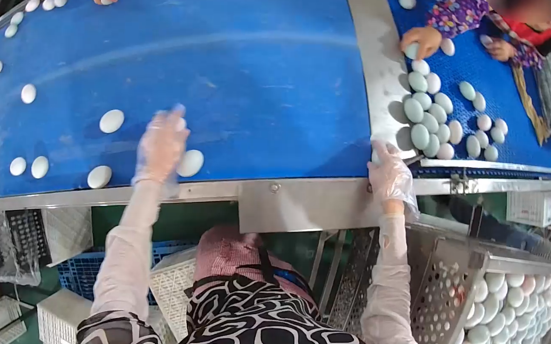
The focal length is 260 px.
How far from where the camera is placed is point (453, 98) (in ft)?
2.032

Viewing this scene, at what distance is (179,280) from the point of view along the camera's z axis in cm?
94.6

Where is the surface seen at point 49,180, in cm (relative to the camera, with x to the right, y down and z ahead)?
(-56.4, 0.0, 47.7)

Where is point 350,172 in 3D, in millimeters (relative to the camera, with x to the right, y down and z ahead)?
(163, -1, 550)

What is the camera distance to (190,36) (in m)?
0.540

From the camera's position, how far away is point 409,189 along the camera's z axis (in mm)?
459

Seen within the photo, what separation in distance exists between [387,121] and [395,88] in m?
0.099

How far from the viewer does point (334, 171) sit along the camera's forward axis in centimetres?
54.8

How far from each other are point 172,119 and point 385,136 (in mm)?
463

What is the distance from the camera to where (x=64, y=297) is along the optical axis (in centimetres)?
100.0

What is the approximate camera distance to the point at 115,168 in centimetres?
49.5

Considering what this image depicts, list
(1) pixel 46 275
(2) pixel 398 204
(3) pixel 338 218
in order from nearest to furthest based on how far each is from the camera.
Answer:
(2) pixel 398 204 < (3) pixel 338 218 < (1) pixel 46 275

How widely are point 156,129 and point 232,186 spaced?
7.23 inches

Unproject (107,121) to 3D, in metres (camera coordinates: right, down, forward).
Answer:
(-0.347, -0.119, 0.462)

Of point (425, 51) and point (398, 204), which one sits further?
point (425, 51)

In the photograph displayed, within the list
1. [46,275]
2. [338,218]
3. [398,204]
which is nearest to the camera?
[398,204]

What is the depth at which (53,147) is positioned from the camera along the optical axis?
19.12 inches

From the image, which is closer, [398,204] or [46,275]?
[398,204]

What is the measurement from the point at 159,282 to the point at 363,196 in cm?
88.4

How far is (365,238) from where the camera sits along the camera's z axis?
73.1 cm

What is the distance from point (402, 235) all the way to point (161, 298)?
980 millimetres

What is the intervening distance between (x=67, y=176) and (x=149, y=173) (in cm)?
28.4
